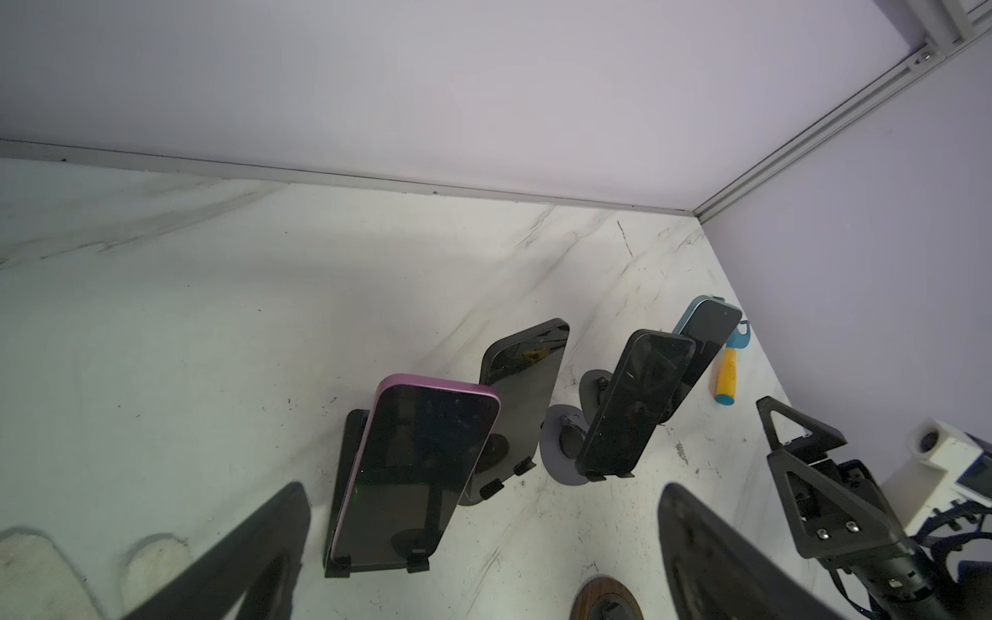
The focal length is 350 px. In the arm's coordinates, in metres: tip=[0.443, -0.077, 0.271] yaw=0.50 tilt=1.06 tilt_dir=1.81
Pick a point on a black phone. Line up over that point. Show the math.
Black phone: pixel (523, 409)
Going straight down, the gripper lands at: (381, 514)
Gap right in the image ≈ 0.085 m
Gap up in the image ≈ 0.063 m
Image right, in the arm's axes = (cos(yaw), sin(yaw)) = (cos(0.50), sin(0.50)) = (0.878, 0.479)
Image up, in the arm's axes = (-sin(yaw), cos(yaw)) = (-0.479, 0.878)
Move = gap right × image right + gap up × image up = 0.085 × (0.878, 0.479) + 0.063 × (-0.479, 0.878) = (0.044, 0.096) m
New position = tip + move = (0.443, -0.077) + (0.044, 0.096) = (0.487, 0.019) m
Length of the move = √(0.044² + 0.096²) = 0.106 m
Lined up already (within 0.02 m)? 0.106 ≥ 0.02, so no
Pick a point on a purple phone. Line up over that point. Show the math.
Purple phone: pixel (419, 471)
Going straight down, the gripper lands at: (381, 514)
Gap right in the image ≈ 0.014 m
Gap up in the image ≈ 0.022 m
Image right, in the arm's axes = (cos(yaw), sin(yaw)) = (cos(0.50), sin(0.50)) = (0.878, 0.479)
Image up, in the arm's axes = (-sin(yaw), cos(yaw)) = (-0.479, 0.878)
Move = gap right × image right + gap up × image up = 0.014 × (0.878, 0.479) + 0.022 × (-0.479, 0.878) = (0.002, 0.026) m
New position = tip + move = (0.443, -0.077) + (0.002, 0.026) = (0.445, -0.051) m
Length of the move = √(0.002² + 0.026²) = 0.026 m
Lined up already (within 0.02 m)? 0.026 ≥ 0.02, so no
